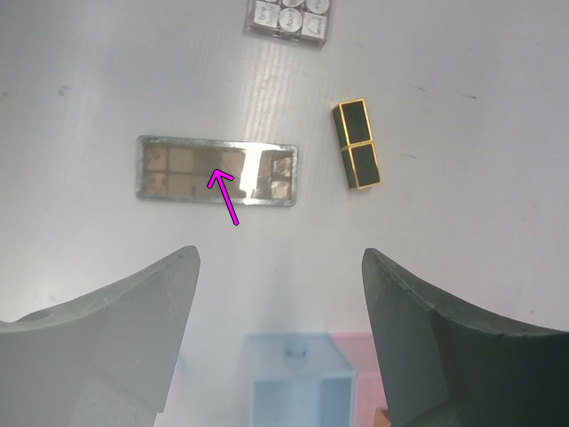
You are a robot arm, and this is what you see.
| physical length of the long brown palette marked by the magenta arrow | 13.1cm |
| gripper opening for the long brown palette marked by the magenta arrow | 5.2cm |
